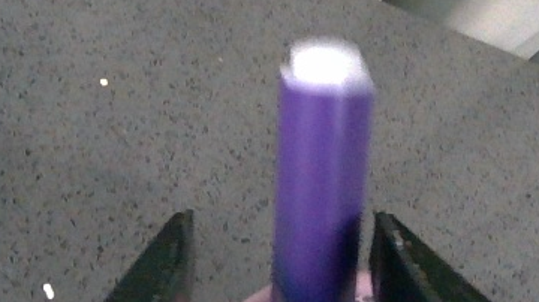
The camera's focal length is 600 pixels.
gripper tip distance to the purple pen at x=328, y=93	3 cm
